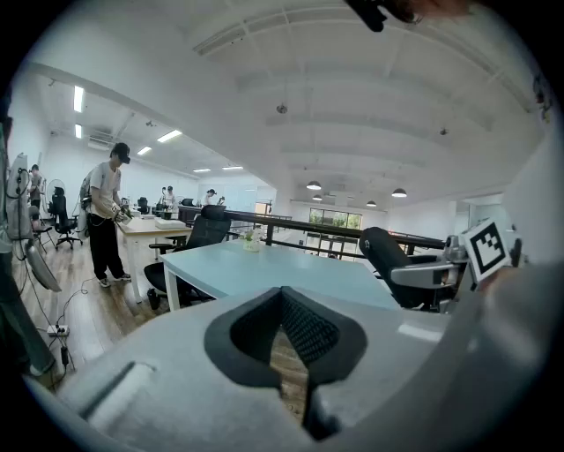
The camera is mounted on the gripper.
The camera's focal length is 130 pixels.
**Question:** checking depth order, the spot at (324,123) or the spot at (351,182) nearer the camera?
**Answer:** spot at (324,123)

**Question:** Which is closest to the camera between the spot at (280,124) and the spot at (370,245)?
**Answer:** spot at (370,245)

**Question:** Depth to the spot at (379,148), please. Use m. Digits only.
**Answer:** 3.36

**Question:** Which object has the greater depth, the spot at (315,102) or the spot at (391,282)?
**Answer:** spot at (315,102)

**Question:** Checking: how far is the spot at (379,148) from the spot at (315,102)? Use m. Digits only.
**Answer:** 2.58

